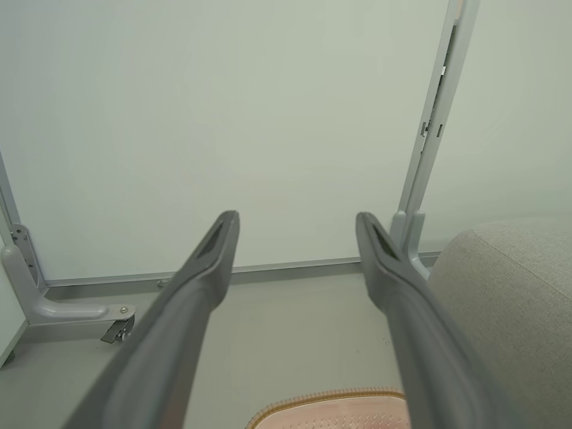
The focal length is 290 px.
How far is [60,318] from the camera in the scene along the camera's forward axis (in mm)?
596

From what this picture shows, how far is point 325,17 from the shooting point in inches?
22.82

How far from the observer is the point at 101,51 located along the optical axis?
1.695 ft

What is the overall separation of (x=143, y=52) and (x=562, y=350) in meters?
0.83

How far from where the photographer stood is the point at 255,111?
2.073ft

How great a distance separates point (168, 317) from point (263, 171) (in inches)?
25.28

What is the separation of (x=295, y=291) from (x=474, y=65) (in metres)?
0.76

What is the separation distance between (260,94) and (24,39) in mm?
429

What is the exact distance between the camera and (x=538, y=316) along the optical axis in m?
0.43

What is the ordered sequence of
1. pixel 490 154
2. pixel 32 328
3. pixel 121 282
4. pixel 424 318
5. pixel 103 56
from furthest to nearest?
pixel 490 154, pixel 121 282, pixel 32 328, pixel 103 56, pixel 424 318

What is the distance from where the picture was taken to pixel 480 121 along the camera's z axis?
77.3 cm

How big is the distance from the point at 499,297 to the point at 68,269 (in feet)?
2.97

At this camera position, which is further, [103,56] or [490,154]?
[490,154]

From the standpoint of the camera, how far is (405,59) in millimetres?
658

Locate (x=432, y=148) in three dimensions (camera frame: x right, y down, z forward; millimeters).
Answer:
(398, -180, 781)

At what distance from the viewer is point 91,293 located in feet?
2.46

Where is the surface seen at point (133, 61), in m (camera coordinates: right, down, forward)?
(-0.288, -0.288, 0.536)

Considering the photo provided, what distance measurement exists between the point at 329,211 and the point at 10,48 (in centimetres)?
73.8

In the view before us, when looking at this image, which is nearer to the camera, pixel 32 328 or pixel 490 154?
pixel 32 328

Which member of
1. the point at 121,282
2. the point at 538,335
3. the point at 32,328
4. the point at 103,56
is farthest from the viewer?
the point at 121,282

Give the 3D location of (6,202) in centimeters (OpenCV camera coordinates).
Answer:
(-56.8, -2.4, 57.4)

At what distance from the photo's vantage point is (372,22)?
60.5 cm

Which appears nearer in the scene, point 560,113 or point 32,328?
point 32,328
